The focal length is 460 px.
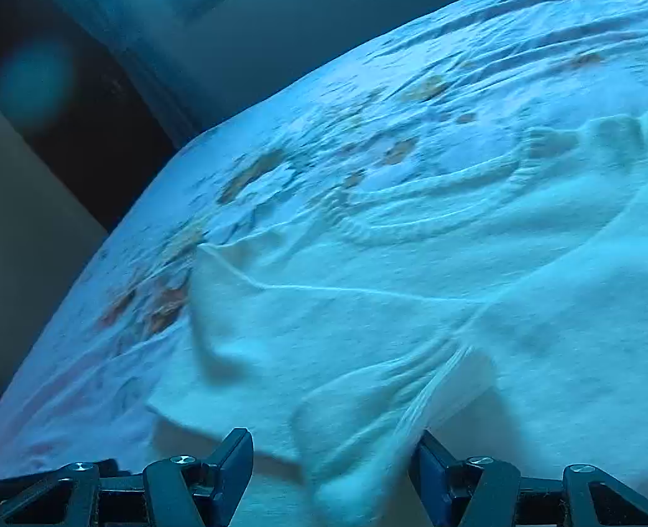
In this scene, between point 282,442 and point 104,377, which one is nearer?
point 282,442

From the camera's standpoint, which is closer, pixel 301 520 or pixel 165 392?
pixel 301 520

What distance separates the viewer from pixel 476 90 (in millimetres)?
443

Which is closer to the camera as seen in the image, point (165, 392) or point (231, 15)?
point (165, 392)

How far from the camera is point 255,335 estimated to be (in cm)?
31.5

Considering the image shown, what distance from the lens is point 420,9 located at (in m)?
1.55

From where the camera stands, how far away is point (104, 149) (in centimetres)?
224.6

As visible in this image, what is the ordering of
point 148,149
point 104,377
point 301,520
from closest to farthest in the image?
point 301,520
point 104,377
point 148,149

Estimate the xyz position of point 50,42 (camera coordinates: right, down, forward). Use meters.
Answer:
(-1.355, -1.163, 1.855)

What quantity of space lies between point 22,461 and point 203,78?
1823 mm

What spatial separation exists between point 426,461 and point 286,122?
2.578ft

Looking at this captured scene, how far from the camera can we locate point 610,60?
0.34m

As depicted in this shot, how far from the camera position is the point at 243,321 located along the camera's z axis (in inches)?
13.22

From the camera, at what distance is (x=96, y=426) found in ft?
1.28

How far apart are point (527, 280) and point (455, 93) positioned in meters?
0.32

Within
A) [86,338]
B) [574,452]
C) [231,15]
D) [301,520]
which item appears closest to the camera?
[574,452]

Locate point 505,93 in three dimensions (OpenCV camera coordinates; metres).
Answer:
(0.170, -0.167, 0.400)

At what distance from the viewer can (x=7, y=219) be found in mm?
2141

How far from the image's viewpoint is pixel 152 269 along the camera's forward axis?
618 millimetres

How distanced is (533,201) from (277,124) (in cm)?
67.7

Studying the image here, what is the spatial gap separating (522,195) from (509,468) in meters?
0.22

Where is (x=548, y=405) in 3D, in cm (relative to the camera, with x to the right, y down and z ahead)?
(8.5, 5.1, 15.5)

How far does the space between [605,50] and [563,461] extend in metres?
0.40
